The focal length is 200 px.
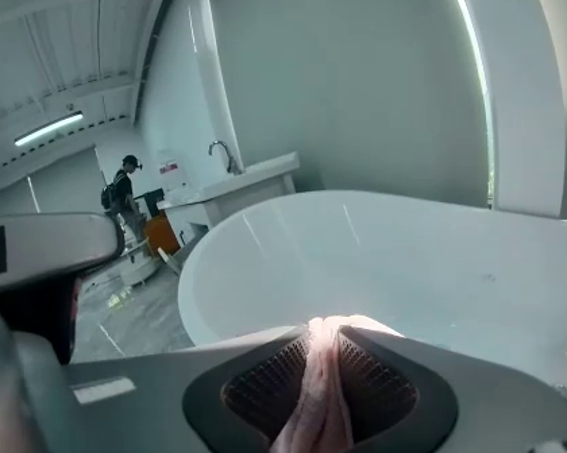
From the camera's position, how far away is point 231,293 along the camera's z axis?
1.542 ft

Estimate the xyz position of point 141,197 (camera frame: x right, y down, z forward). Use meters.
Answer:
(-3.010, -0.590, 4.002)

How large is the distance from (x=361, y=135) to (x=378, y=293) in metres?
0.670

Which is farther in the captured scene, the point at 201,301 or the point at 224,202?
the point at 224,202

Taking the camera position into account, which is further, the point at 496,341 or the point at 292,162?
the point at 292,162

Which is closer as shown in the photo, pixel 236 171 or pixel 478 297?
pixel 478 297

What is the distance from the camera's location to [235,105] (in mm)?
1382

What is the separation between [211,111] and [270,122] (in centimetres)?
55.5

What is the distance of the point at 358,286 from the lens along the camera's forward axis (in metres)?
0.636

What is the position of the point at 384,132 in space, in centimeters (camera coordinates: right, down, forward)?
(40.4, -39.7, 73.0)

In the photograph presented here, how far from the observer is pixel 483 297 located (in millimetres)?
413

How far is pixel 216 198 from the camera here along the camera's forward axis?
0.761 m

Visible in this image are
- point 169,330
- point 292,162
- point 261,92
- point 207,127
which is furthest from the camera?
point 207,127

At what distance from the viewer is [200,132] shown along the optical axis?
162.1cm

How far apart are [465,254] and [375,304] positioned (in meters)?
0.333

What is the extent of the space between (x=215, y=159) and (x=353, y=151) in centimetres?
113.2

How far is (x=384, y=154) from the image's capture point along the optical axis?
2.526 feet

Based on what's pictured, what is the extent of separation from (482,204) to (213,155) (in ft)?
5.668

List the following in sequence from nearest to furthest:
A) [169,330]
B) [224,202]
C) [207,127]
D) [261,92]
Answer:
1. [224,202]
2. [261,92]
3. [169,330]
4. [207,127]

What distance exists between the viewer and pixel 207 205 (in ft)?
2.424

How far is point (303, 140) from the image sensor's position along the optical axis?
1.070 metres

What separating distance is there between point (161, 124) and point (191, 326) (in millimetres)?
2993

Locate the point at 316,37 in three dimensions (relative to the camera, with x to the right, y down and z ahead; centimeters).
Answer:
(10.9, -89.0, 74.1)
